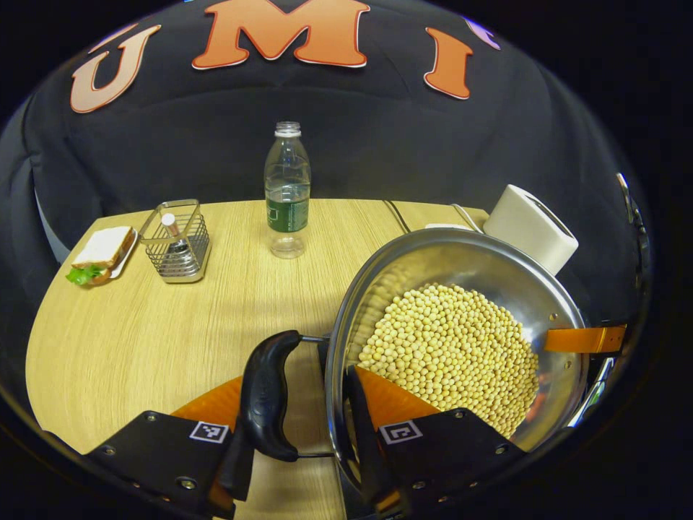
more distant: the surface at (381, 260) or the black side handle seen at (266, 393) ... the surface at (381, 260)
